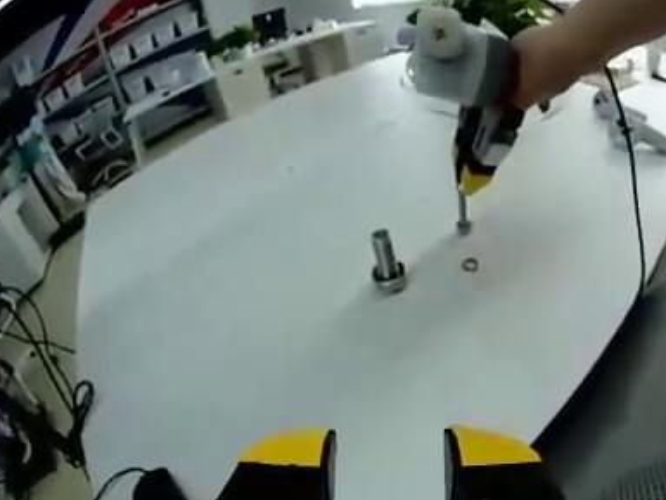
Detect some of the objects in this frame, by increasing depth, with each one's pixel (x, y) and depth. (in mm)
1. metal bolt: [390, 274], 376 mm
2. white cabinet: [239, 87], 2655 mm
3. green potted plant: [243, 35], 2764 mm
4. white cabinet: [365, 44], 3067 mm
5. computer monitor: [272, 25], 3145 mm

